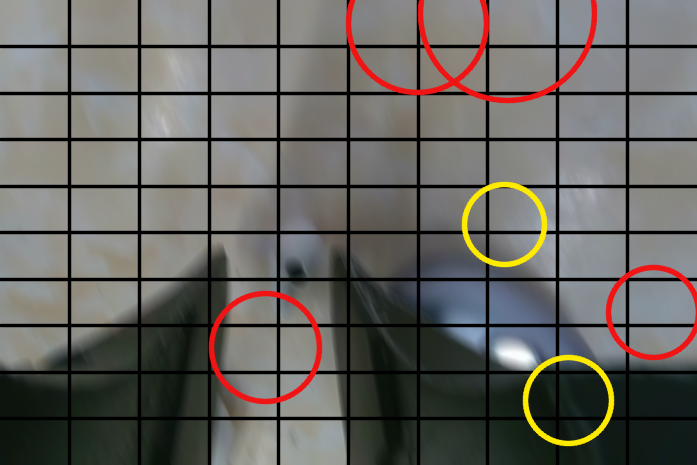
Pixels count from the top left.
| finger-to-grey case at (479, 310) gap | 57 mm. |
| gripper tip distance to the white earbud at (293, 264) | 6 mm. |
